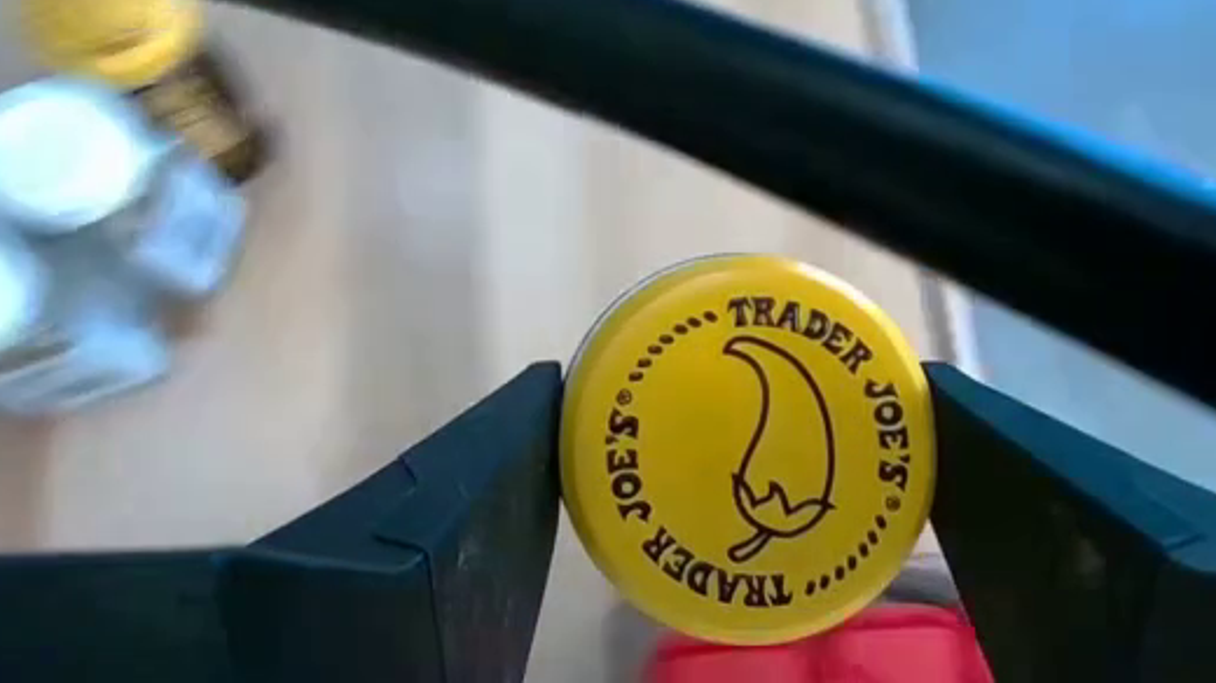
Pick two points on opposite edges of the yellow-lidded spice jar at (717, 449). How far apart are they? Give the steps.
Real size: about 4.3 cm
Edges: (562, 449), (934, 449)
Size in pixels = 934 - 562 = 372 px
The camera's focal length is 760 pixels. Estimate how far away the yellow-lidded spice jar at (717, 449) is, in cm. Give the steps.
Depth = focal length * real size / size in pixels = 760 * 4.3 / 372 = 8.8 cm
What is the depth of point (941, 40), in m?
1.27
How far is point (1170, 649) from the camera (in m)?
0.06
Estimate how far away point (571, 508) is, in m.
0.09
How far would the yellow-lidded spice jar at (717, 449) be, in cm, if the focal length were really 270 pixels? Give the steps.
Depth = focal length * real size / size in pixels = 270 * 4.3 / 372 = 3.1 cm
